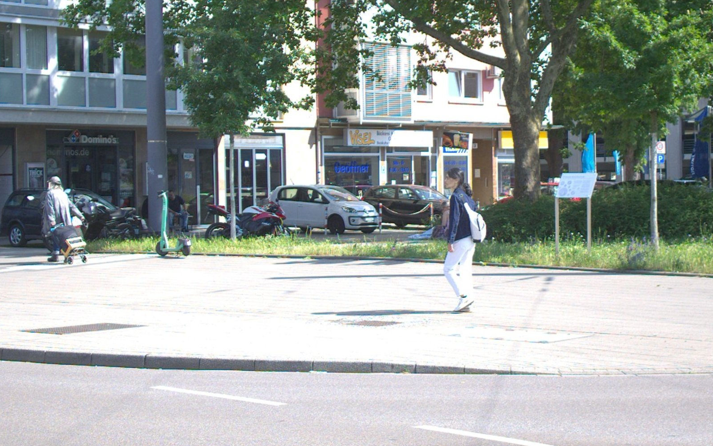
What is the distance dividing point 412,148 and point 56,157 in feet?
70.1

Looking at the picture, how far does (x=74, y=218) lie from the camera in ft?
87.8

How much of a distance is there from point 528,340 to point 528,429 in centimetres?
553

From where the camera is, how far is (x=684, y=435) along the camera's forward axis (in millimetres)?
9177

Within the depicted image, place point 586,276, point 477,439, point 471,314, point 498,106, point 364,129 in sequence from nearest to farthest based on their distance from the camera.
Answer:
point 477,439 < point 471,314 < point 586,276 < point 364,129 < point 498,106

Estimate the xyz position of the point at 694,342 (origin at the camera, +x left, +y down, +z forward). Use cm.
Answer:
(-323, 114, 1468)

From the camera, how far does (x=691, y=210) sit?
3553 cm

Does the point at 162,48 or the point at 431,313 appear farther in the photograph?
the point at 162,48

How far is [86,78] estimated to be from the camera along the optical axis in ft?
140

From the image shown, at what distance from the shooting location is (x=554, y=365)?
42.4 ft

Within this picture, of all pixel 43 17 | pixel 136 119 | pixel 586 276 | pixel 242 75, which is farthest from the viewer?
pixel 136 119

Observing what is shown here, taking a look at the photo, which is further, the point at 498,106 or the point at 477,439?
the point at 498,106

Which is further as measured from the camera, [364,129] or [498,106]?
[498,106]

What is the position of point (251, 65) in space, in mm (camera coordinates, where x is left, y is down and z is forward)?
(2022, -3022, 29614)

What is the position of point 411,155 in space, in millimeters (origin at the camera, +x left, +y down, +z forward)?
(-2218, -2706, 62056)

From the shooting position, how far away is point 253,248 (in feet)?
89.5

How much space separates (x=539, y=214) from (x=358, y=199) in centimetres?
1050

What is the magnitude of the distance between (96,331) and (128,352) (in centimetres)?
189

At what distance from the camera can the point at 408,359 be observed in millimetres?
13052

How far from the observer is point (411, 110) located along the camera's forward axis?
177ft

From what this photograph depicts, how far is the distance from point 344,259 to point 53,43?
1938 cm

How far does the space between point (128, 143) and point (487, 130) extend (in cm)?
1842

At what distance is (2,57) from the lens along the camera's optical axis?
40.4 meters
